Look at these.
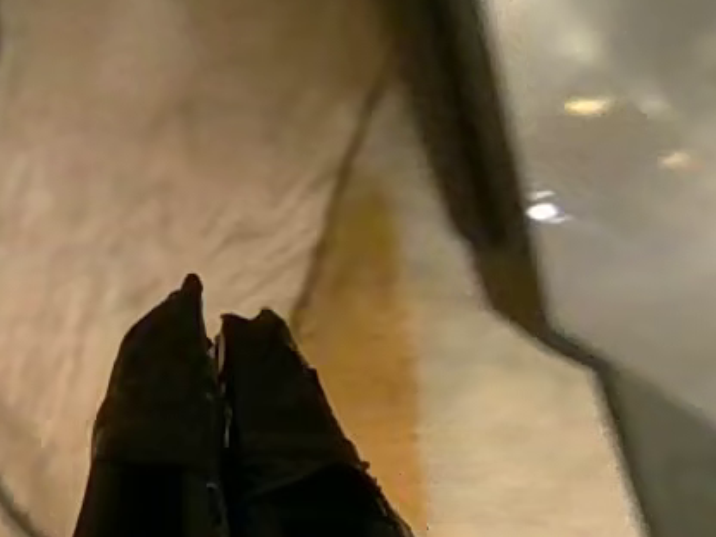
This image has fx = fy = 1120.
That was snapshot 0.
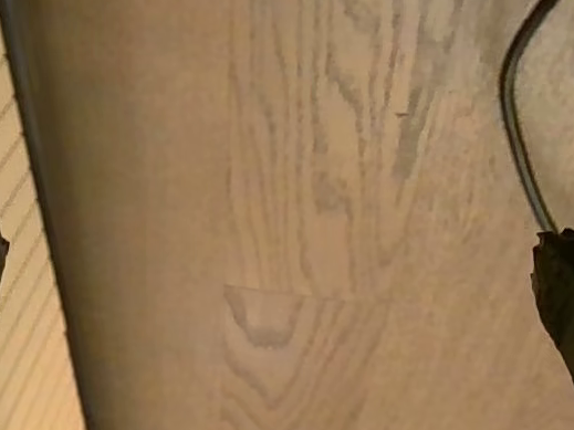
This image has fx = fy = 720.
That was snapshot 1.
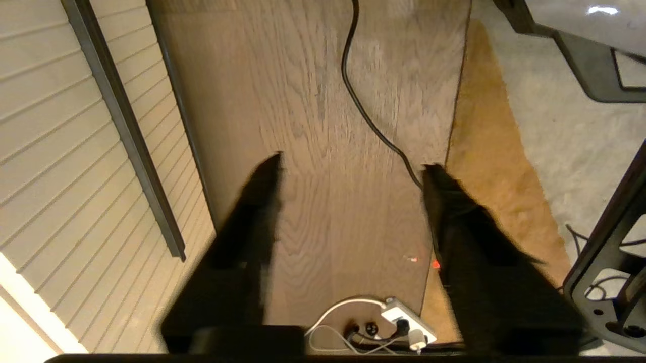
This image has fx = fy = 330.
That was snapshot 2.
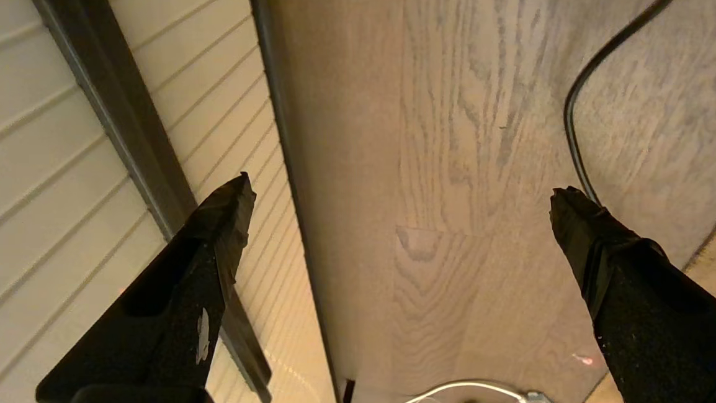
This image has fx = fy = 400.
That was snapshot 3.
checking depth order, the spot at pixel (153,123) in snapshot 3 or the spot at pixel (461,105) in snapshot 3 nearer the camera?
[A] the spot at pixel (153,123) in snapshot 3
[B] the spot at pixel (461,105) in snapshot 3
A
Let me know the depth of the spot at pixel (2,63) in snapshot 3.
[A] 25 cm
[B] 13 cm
B
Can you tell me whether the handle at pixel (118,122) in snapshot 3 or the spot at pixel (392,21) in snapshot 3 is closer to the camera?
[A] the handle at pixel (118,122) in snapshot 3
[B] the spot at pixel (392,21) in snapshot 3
A
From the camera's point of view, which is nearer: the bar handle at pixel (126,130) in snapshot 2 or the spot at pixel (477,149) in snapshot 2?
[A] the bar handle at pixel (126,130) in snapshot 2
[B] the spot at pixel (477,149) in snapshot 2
A
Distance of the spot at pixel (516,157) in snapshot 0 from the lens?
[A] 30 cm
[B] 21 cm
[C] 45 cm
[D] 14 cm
A
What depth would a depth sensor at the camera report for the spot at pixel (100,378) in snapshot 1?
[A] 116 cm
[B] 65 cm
B
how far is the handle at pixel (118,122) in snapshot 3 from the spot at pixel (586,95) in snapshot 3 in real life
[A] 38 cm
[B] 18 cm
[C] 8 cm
A
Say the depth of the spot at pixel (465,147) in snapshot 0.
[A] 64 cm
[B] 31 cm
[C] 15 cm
B
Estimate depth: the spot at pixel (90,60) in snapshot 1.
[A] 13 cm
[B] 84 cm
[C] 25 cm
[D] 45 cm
D
